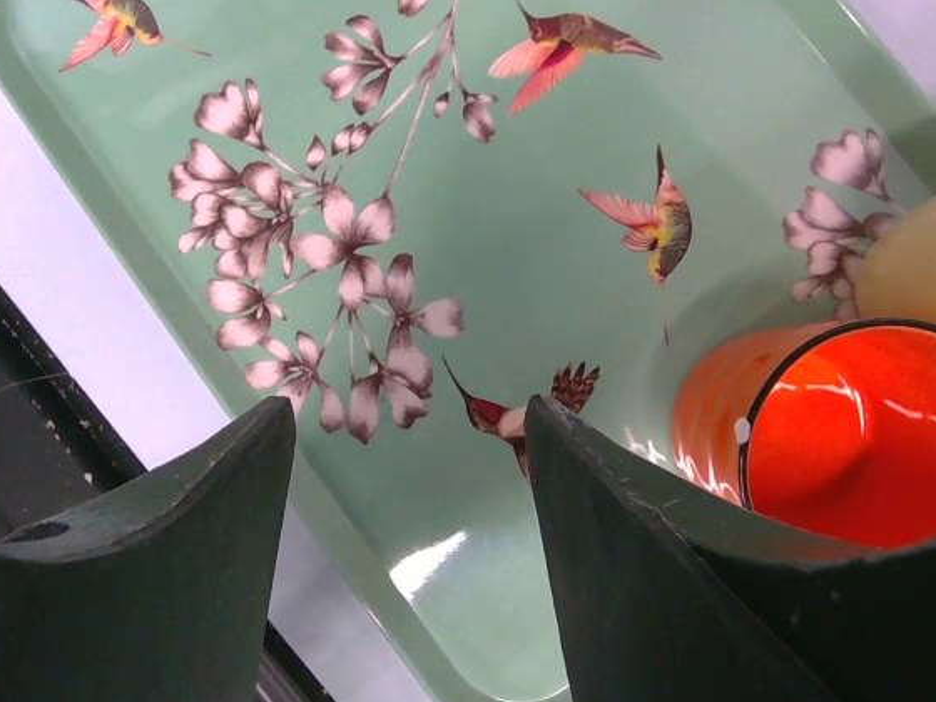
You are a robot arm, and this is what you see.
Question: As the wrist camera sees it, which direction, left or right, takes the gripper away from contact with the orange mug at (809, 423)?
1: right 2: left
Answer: 2

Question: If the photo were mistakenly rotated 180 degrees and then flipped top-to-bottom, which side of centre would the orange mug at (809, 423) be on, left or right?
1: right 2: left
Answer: 2

